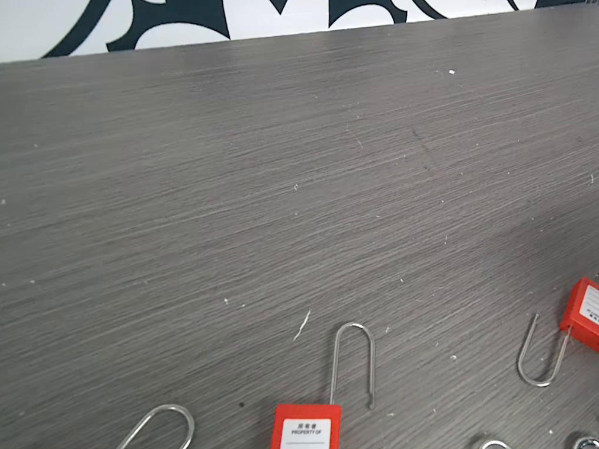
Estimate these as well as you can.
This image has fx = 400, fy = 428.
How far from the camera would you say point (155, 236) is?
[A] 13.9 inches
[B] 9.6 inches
[A]

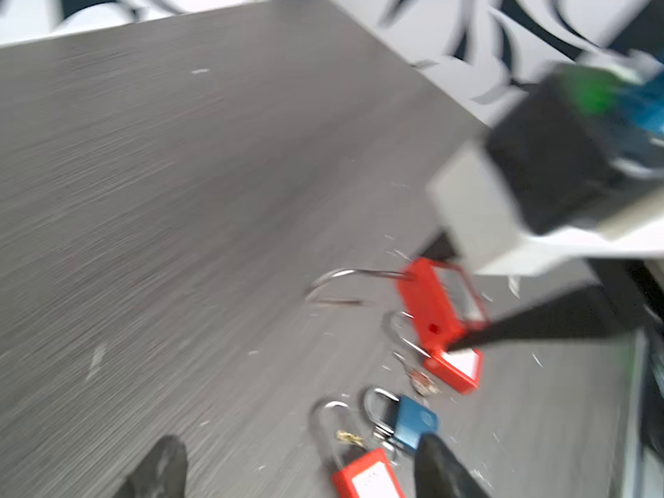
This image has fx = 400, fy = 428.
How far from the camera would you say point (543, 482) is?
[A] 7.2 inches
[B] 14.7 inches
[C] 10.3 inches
[B]

